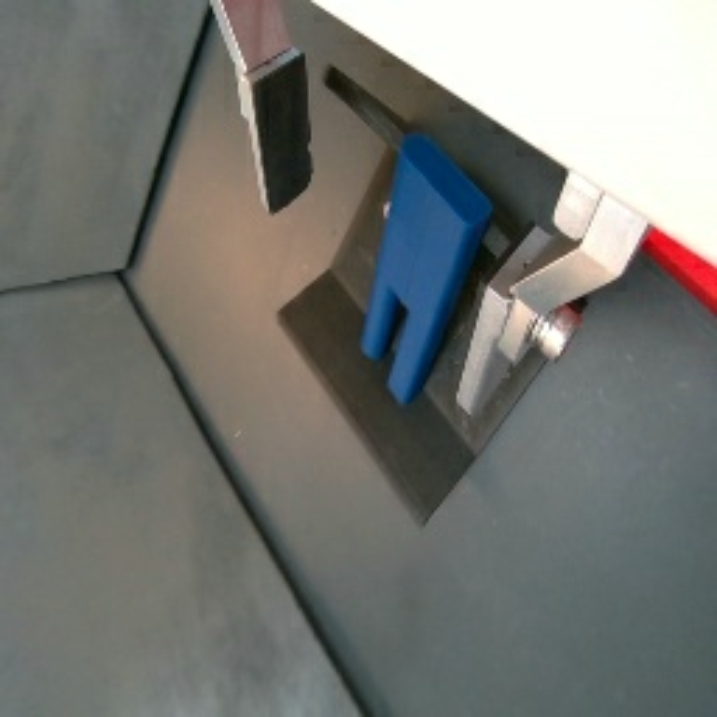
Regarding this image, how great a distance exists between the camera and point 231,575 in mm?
304

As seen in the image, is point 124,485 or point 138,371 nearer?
point 124,485

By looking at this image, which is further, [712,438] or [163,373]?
[163,373]

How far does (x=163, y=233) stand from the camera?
1.184 ft

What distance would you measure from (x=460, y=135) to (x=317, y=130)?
3.65 inches

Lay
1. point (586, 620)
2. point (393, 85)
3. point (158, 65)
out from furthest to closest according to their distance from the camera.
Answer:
1. point (158, 65)
2. point (393, 85)
3. point (586, 620)

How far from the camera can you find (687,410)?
0.183m

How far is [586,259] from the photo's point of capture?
0.278 ft

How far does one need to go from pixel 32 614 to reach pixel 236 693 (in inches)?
5.84

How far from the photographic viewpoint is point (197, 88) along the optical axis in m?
0.326

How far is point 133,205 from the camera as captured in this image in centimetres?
36.0

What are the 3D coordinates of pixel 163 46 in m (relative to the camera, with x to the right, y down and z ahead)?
(-0.135, -0.170, 0.314)

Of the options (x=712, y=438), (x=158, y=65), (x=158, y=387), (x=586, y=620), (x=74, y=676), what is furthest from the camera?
(x=158, y=387)

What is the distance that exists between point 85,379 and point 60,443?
0.140ft

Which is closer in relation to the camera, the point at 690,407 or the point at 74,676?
the point at 690,407

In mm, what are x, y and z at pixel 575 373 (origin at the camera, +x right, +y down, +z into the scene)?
(106, 5, 205)

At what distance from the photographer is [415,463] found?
0.223m

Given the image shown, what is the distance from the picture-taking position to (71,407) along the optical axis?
1.142 feet

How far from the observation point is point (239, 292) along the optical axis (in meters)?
0.320

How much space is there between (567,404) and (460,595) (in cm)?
10.0

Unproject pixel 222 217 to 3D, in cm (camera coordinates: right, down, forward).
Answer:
(-9.4, -7.9, 32.3)

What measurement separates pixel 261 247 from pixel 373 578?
0.182 metres

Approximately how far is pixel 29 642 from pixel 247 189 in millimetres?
273
